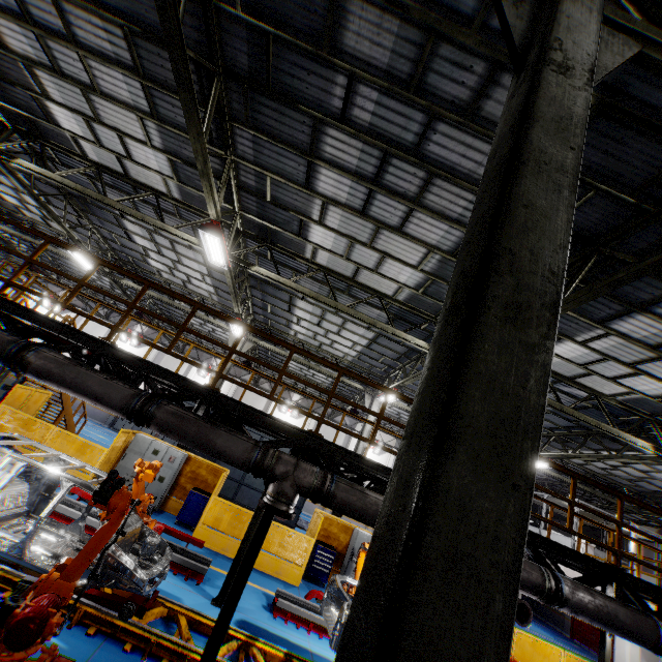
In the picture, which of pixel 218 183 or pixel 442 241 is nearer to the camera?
pixel 442 241

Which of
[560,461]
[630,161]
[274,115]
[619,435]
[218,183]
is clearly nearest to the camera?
[630,161]

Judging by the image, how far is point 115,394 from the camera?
501 cm

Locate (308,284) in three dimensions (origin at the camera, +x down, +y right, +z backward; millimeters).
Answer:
(-1652, -798, -11883)

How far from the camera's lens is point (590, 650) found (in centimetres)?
2355

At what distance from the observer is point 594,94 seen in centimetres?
425

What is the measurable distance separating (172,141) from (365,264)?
18.9 feet

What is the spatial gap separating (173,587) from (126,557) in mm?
3008

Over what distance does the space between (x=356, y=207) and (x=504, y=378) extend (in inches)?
274

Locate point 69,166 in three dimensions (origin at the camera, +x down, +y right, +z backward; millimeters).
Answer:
(-5510, -8723, -11055)

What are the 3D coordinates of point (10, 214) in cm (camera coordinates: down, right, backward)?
(-626, -1721, -1780)

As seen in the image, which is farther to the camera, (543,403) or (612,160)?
(612,160)

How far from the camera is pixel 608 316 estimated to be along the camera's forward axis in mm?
7594

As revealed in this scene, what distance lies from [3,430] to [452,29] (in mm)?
16380

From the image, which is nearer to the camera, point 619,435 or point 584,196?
point 584,196

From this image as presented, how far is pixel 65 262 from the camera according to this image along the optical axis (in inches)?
880

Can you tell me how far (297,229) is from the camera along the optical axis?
9258mm

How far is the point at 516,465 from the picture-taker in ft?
4.25

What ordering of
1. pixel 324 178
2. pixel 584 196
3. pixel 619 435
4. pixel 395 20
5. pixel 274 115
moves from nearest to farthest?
pixel 395 20 → pixel 584 196 → pixel 274 115 → pixel 324 178 → pixel 619 435

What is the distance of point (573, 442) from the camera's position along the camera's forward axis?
595 inches

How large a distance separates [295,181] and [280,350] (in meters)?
10.5

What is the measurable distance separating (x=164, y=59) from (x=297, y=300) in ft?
27.4

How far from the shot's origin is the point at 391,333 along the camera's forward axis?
32.8 ft
